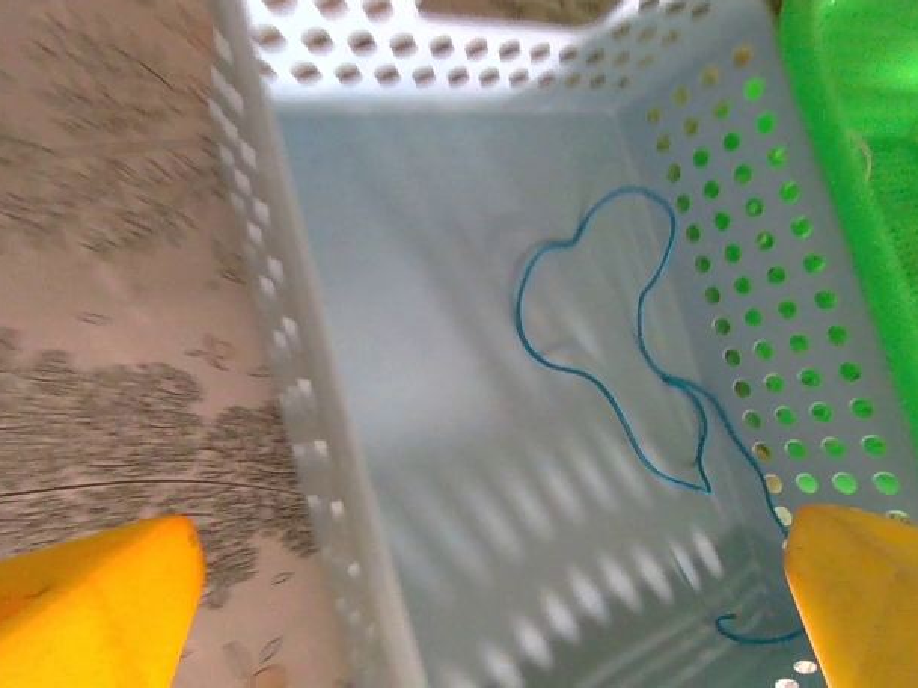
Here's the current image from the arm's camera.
[INFO] jaw alignment to the green basket at column 870, row 30: 7.7 in to the right, 3.1 in up
[INFO] remaining end effector advance to the green basket at column 870, row 30: 10.5 in
